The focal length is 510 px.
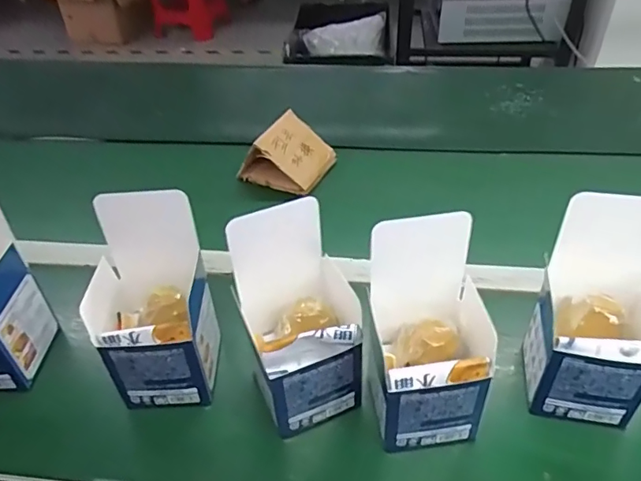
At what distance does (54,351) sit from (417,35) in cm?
211.5

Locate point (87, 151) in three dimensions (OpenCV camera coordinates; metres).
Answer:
(-0.471, -0.181, 1.040)

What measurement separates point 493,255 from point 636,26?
155.8 cm

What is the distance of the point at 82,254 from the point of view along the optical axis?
62.2 centimetres

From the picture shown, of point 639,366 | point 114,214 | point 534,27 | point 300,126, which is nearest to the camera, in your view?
point 639,366

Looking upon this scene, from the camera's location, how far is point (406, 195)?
2.711 feet

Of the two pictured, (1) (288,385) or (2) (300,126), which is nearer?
(1) (288,385)

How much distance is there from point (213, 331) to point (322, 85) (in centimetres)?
72.6

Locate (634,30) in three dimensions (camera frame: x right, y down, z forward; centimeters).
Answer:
(113.8, -76.2, 186.6)

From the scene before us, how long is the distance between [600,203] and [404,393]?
0.218 meters

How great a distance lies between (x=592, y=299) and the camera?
0.439 m

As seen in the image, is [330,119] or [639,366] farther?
[330,119]

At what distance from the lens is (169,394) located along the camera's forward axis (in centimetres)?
47.3

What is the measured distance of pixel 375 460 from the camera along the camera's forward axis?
1.567 ft

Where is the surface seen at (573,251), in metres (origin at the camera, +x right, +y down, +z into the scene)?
(0.214, 0.009, 0.435)

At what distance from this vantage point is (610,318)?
42.4cm

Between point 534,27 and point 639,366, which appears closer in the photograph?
point 639,366

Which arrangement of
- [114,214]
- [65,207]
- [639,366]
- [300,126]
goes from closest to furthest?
1. [639,366]
2. [114,214]
3. [300,126]
4. [65,207]

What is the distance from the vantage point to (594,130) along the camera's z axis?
2.793ft

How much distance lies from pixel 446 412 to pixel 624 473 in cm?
21.1

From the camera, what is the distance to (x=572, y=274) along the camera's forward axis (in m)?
0.446

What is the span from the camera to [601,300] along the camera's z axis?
1.430 ft

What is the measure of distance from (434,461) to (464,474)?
0.095 ft
